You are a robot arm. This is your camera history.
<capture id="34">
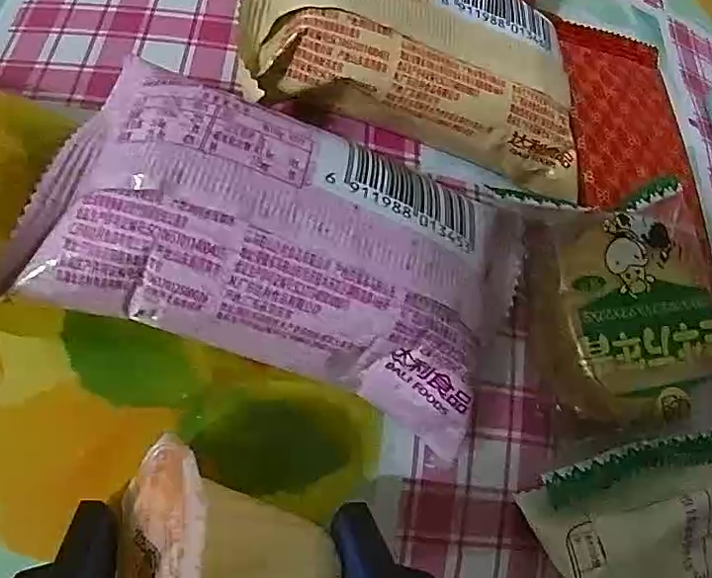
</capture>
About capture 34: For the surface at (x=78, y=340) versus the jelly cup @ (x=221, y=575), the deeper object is the surface at (x=78, y=340).
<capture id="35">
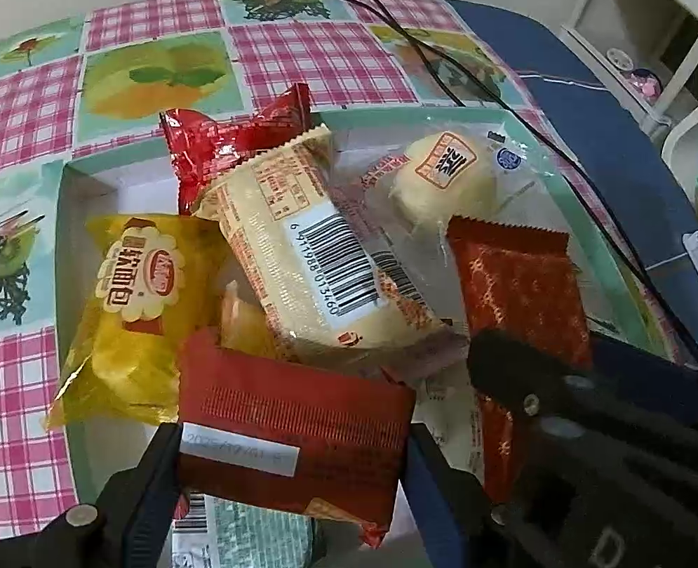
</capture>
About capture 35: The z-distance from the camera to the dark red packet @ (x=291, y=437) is 0.104 meters.
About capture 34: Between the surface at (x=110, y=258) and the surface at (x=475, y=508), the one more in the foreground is the surface at (x=110, y=258).
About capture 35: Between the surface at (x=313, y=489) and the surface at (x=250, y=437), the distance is 0.021 meters.
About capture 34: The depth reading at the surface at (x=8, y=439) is 0.113 meters.
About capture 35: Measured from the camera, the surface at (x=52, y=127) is 0.231 meters away.
